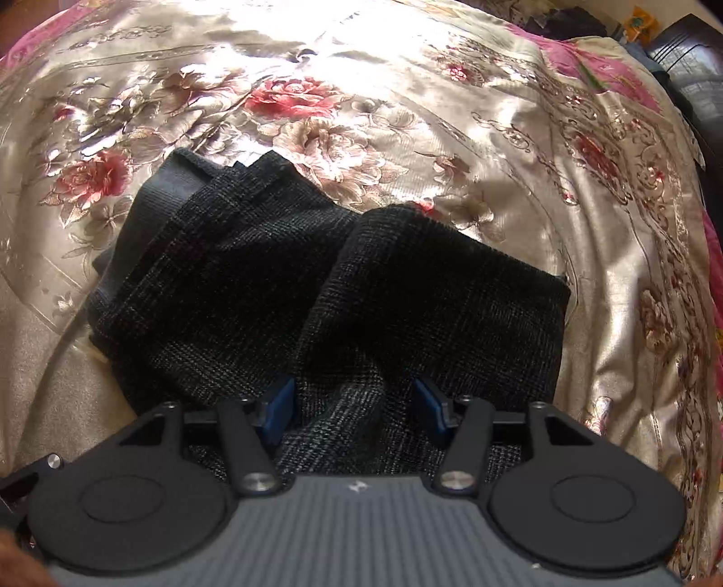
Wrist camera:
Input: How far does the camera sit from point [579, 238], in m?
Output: Estimated at 0.307 metres.
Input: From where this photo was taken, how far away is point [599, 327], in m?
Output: Somewhere near 0.259 metres.
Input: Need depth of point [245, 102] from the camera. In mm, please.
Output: 274 millimetres, roughly.
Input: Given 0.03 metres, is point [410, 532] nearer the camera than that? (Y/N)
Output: N
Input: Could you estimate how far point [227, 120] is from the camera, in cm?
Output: I'd estimate 26.0 centimetres.
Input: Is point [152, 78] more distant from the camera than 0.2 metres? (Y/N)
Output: Y
